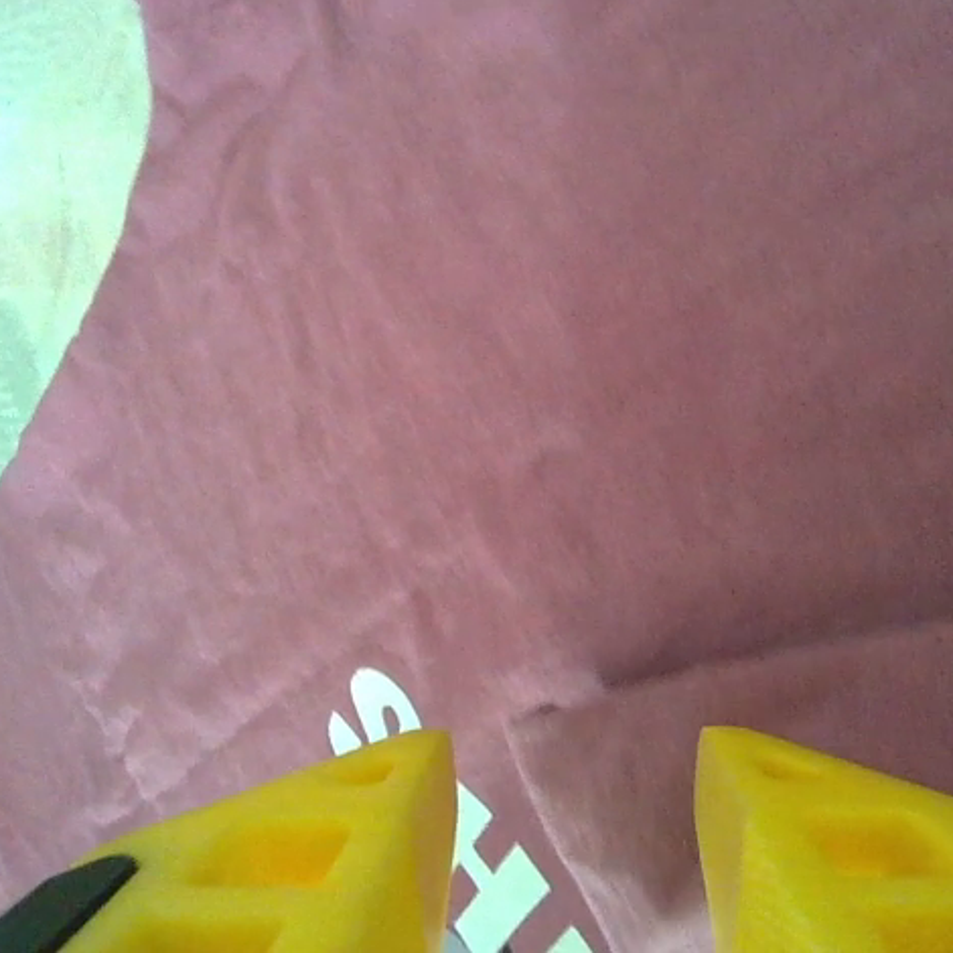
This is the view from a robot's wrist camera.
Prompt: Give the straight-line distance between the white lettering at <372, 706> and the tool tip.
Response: 9.3 cm, roughly.

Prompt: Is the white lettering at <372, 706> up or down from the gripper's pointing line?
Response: Shift down.

